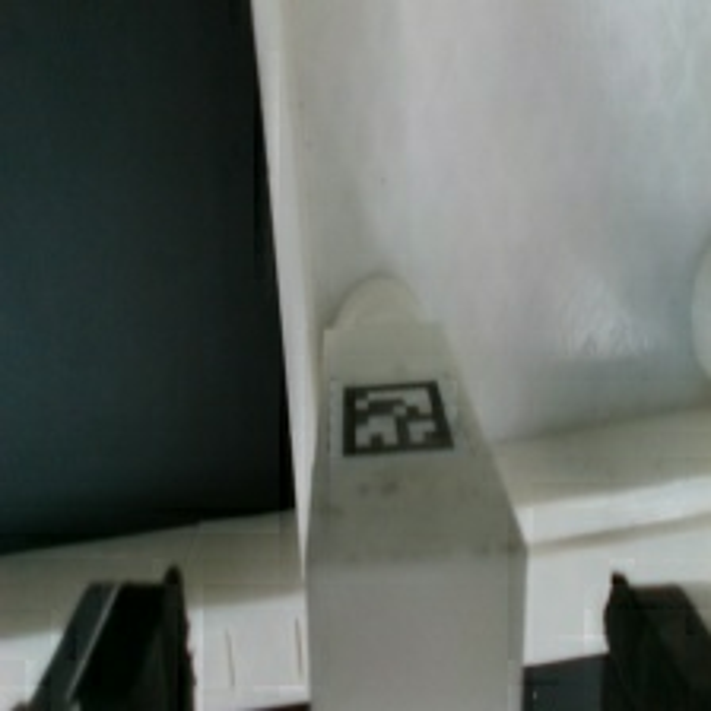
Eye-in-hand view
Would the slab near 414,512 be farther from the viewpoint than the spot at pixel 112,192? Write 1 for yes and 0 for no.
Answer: 0
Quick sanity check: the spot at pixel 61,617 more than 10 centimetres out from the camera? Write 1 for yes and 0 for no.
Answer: 1
